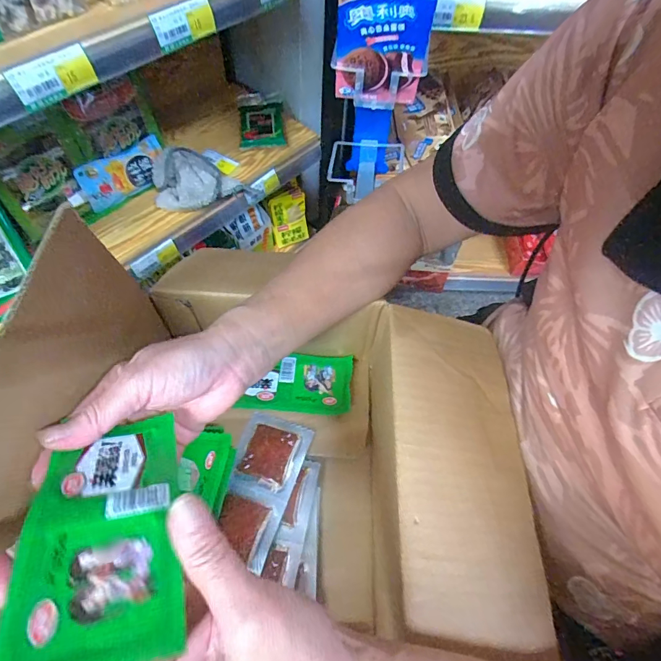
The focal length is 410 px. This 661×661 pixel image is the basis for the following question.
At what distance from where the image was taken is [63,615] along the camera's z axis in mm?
168

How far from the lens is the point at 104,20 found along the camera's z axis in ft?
1.390

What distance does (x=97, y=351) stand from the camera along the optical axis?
29.4 cm

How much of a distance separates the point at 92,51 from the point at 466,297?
35.79 inches

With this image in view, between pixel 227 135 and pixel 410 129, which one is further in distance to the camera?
pixel 227 135

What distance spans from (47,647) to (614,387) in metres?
0.286

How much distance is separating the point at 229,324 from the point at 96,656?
0.183 metres

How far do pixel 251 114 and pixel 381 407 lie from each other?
2.136ft

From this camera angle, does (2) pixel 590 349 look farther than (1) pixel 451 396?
No

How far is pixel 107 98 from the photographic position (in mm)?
573

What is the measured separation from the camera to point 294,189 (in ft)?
2.808

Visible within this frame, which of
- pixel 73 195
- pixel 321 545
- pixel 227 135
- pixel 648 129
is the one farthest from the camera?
pixel 227 135

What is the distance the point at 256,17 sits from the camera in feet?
1.643

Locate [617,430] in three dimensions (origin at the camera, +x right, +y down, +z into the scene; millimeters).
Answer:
(155, 53, 230)

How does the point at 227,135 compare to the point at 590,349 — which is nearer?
the point at 590,349

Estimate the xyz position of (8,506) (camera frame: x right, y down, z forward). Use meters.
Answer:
(-0.171, 0.092, 0.215)

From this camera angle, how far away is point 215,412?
0.940 ft

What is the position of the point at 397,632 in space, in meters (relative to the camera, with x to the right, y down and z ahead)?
(0.042, 0.190, 0.270)

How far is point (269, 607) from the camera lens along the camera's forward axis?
0.181 meters

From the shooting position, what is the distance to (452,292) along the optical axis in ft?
3.442

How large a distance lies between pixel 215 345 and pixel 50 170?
1.706 ft

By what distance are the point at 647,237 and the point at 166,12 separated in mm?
504

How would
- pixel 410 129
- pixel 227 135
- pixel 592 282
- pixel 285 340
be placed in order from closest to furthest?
pixel 592 282, pixel 285 340, pixel 410 129, pixel 227 135
